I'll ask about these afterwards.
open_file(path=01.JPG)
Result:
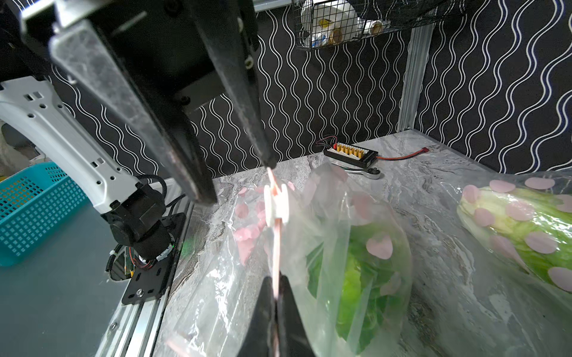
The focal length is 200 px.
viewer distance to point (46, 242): 0.526 m.
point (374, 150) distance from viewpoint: 0.597 m.
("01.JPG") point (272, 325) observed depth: 0.068 m.
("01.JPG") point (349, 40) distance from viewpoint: 0.437 m.
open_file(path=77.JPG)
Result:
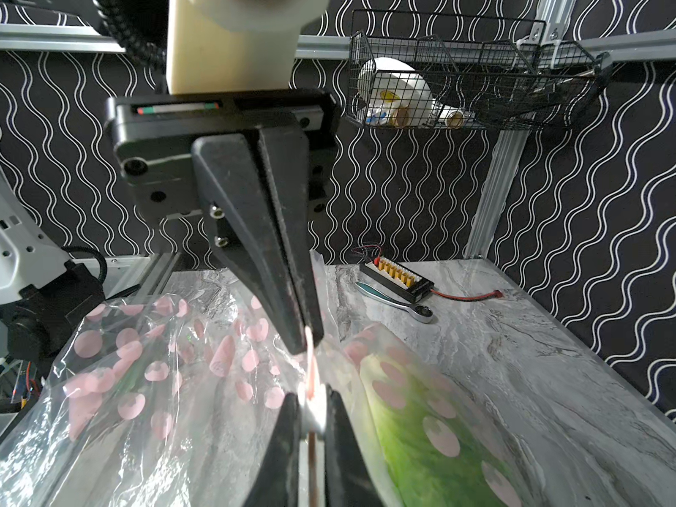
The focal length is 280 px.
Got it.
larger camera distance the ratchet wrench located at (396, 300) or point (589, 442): The ratchet wrench located at (396, 300).
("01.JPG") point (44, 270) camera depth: 0.450 m.
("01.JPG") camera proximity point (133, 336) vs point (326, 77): Point (133, 336).
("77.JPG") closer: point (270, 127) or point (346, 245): Point (270, 127).
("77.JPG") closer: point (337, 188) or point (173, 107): Point (173, 107).
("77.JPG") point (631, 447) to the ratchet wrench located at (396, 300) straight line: 0.322 m.
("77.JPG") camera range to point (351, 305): 0.527 m.
